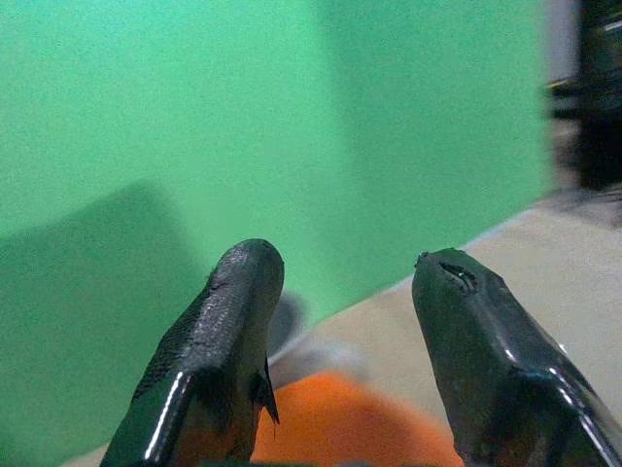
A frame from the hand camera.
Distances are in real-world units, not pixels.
**Question:** How far apart, point to point, are the spot at (169, 151) and the spot at (85, 296)?
**Answer:** 12.9 cm

**Question:** Is the spot at (322, 199) at a shallower depth than the spot at (85, 296)? Answer yes or no.
**Answer:** no

**Question:** From the camera's point of view, how much farther is the spot at (361, 245) than the spot at (169, 151)?
**Answer:** 9.5 cm

**Question:** what is distance of the spot at (247, 253) to the camera
**Answer:** 8.4 cm

**Question:** Camera distance of the spot at (330, 276)?
**Answer:** 39.2 cm

**Question:** I need the actual distance from the spot at (330, 276) to the spot at (585, 251), not the on-screen one.
**Answer:** 24.8 cm

**Question:** Let me know the depth of the spot at (585, 251).
**Answer:** 38.5 cm

**Question:** Quick check: how far is the spot at (247, 253) from the spot at (361, 245)?
**Answer:** 31.7 cm

